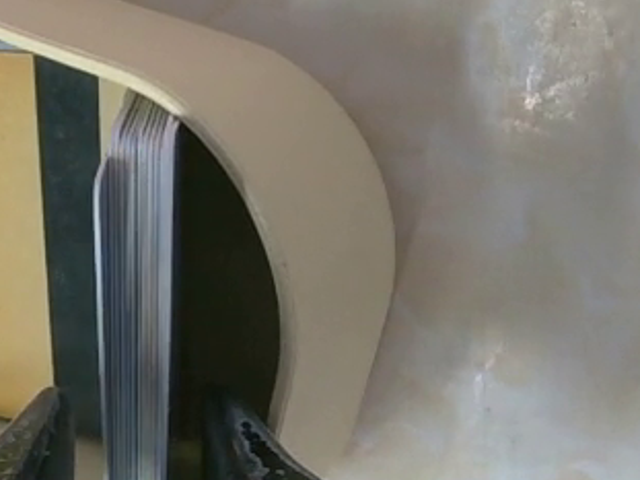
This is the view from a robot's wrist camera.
How much distance separates the camera from the surface at (585, 169), in mm? No need to be exact. Use a full sentence.
=> In camera coordinates, the surface at (585, 169) has a depth of 147 millimeters.
Is it the surface at (295, 270) or the surface at (15, 93) that's farther from the camera? Use a full sentence.
=> When the surface at (295, 270) and the surface at (15, 93) are compared by camera distance, the farther is the surface at (15, 93).
What's the camera depth reading for the surface at (118, 378), in mm? No need to be exact. Use a full sentence.
=> The picture puts the surface at (118, 378) at a depth of 133 millimeters.
Is the distance from the camera to the surface at (285, 390) greater than the distance to the surface at (56, 89)?
=> no
Compute the depth of the surface at (219, 217) in camera coordinates. Report lengths in mm. No need to be exact. Use a full sentence.
=> From the viewpoint of this photo, the surface at (219, 217) is 136 millimeters away.
